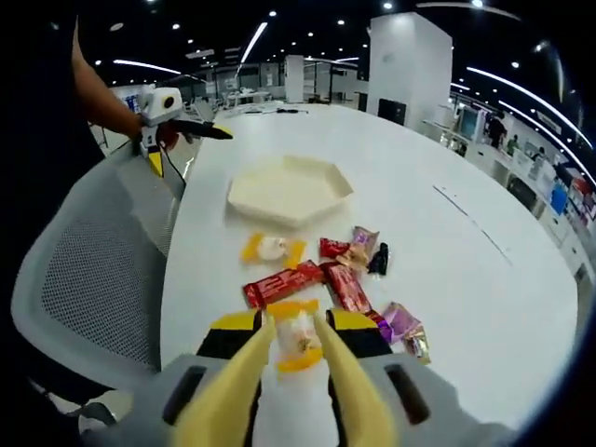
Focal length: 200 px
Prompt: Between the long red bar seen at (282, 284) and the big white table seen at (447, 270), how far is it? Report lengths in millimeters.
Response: 235 millimetres

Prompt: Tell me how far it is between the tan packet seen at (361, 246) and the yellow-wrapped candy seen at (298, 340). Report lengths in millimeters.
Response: 135 millimetres

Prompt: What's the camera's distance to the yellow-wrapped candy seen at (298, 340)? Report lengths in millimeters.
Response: 151 millimetres

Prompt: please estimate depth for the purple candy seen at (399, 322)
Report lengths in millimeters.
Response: 156 millimetres

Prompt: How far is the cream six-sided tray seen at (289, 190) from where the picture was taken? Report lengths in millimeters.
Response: 356 millimetres

